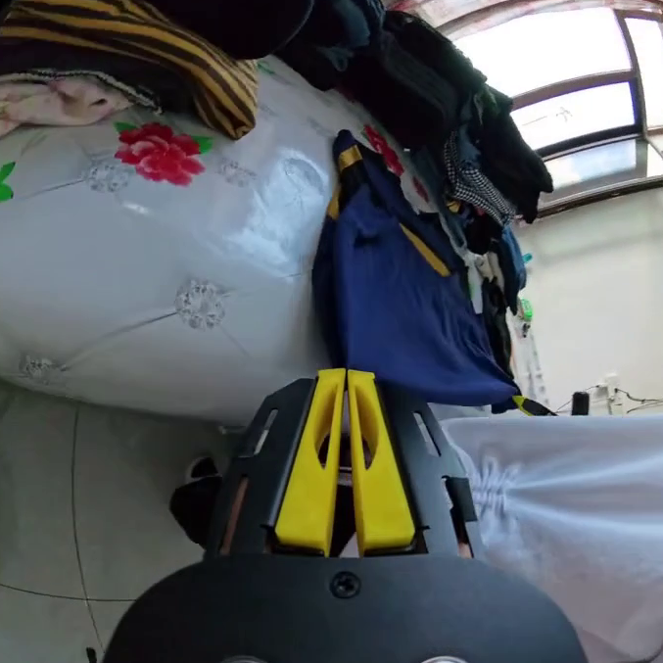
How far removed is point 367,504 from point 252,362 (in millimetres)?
145

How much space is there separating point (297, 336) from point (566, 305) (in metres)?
2.60

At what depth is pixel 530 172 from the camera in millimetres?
542

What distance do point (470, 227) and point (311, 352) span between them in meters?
0.77

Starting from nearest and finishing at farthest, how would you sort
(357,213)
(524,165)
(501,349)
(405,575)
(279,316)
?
(405,575), (279,316), (357,213), (524,165), (501,349)

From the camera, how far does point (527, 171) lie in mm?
539

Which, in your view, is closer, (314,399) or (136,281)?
(314,399)

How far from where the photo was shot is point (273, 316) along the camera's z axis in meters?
0.21

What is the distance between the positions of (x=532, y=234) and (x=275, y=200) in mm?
2906

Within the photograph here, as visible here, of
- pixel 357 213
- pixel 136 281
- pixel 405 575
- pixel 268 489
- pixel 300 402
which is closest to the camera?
pixel 405 575

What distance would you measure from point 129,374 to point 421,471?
0.540 ft

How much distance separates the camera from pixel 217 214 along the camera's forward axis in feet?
0.65

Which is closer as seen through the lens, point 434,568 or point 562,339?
point 434,568

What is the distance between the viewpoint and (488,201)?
2.096 feet

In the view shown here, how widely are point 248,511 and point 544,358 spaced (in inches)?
102.28

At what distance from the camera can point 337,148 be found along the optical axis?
0.36m

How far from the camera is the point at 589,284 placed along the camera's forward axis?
1.68 metres

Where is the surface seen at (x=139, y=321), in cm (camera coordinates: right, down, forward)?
(-11.1, -0.9, 13.9)

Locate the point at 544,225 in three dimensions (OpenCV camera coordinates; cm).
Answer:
(201.6, -110.7, 207.9)

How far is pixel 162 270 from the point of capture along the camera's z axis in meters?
0.15

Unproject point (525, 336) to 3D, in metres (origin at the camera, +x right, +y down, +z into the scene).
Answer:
(1.534, -0.007, 1.854)

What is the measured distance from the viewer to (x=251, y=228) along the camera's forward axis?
0.22m

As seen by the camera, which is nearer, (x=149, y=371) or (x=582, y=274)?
(x=149, y=371)
